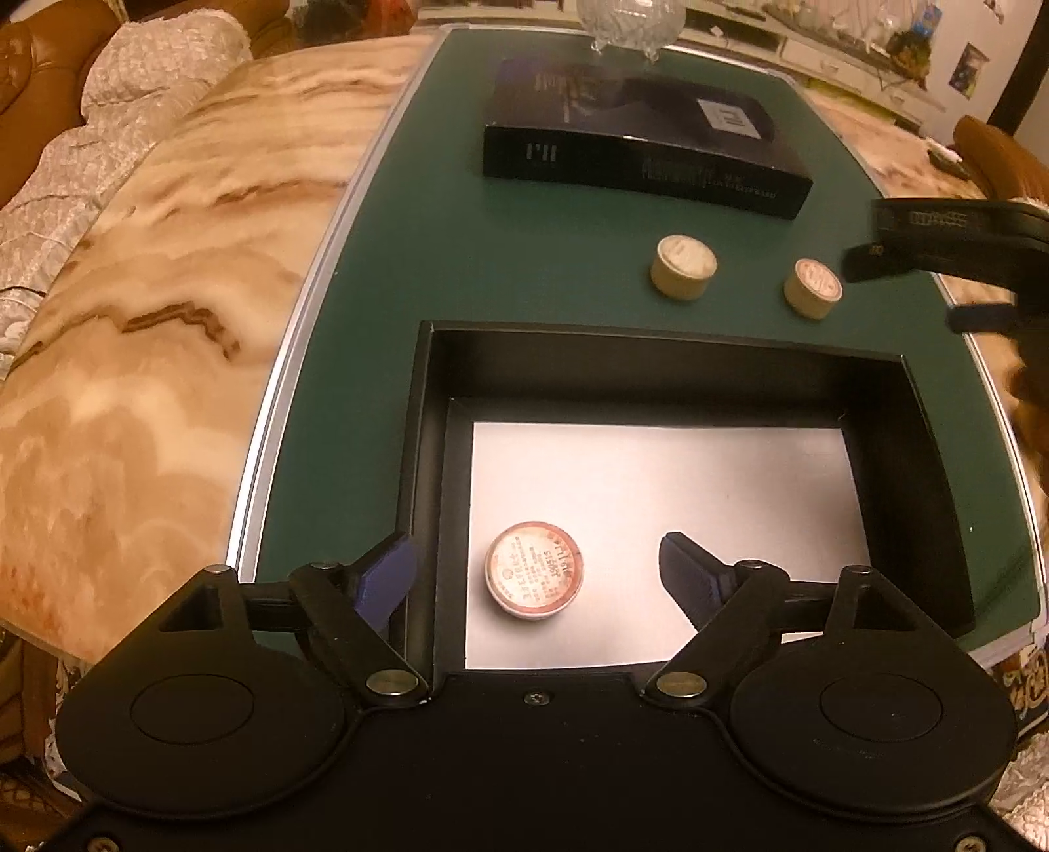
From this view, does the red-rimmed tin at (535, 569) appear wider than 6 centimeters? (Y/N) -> N.
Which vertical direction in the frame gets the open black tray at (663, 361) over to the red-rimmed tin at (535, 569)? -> down
